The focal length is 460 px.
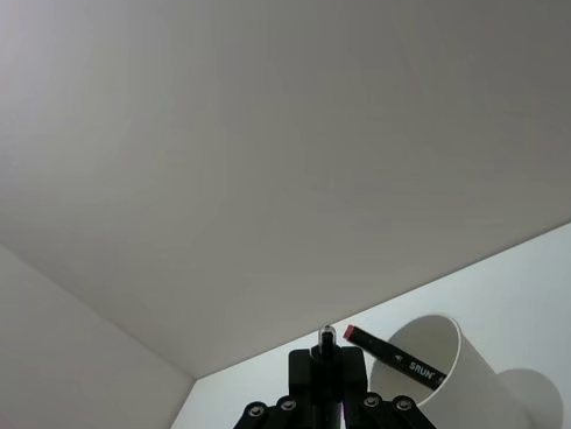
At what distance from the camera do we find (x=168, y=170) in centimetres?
62.0

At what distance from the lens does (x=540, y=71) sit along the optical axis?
1.277ft

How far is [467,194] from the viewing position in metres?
0.492

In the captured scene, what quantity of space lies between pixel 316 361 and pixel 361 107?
35.7cm

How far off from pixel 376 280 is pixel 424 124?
0.247 meters

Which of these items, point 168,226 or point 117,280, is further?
point 117,280

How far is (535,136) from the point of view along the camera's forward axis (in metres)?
0.427

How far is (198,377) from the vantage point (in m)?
0.995

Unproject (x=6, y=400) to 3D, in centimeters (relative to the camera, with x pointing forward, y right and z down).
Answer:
(77.9, -46.2, 31.0)

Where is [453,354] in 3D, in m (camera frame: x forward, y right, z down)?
(0.369, 0.140, 0.117)

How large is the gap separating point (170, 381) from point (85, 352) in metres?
0.178

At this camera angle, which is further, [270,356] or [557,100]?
[270,356]

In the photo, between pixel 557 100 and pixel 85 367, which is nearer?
pixel 557 100

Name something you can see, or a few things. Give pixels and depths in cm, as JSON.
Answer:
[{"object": "cup", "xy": [463, 395], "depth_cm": 30.3}]

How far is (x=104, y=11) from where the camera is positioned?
0.499 m

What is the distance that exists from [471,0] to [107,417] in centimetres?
87.7

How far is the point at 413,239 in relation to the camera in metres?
0.559

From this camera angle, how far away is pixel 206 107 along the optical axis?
0.535 meters
